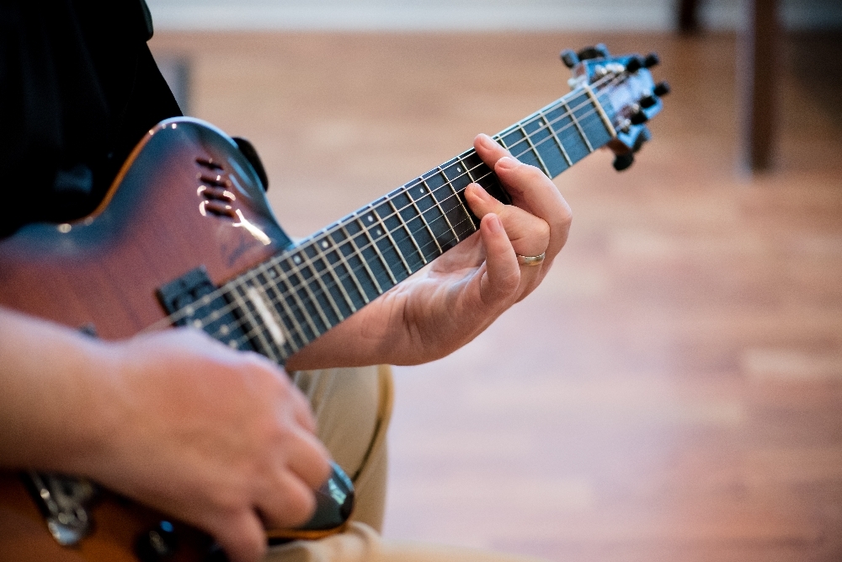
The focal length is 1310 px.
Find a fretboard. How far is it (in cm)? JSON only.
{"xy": [397, 233], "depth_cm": 132.4}
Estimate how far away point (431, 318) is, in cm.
143.6
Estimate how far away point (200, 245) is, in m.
1.219
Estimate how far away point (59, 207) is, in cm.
121.0
